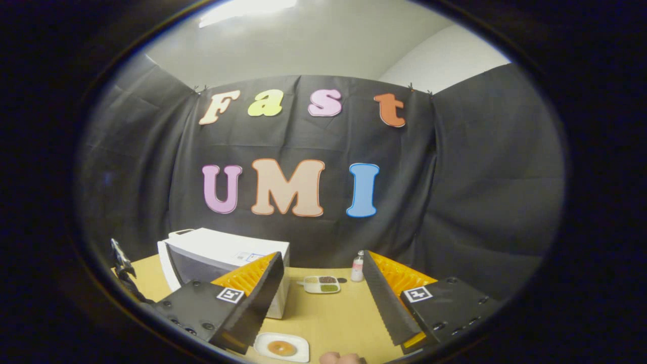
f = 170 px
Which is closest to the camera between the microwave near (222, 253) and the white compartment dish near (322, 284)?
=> The microwave is nearer.
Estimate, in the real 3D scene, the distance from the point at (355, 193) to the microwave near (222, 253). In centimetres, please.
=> Around 65.7 cm, point to point.
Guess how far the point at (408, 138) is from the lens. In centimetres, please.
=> Roughly 82.3 cm.
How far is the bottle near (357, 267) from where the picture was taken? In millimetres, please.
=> Somewhere near 654 mm.
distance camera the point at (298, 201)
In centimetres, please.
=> It's roughly 78.9 cm from the lens.
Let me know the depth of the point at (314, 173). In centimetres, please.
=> Somewhere near 79.3 cm.
